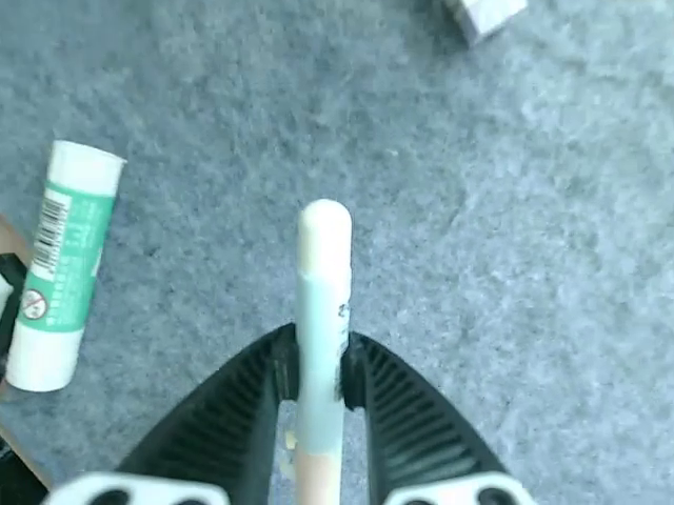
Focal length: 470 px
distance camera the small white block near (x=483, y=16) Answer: 13.6 centimetres
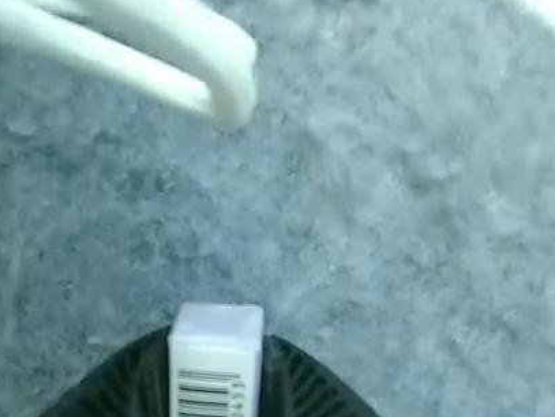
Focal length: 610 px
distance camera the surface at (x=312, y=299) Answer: 16.0 centimetres
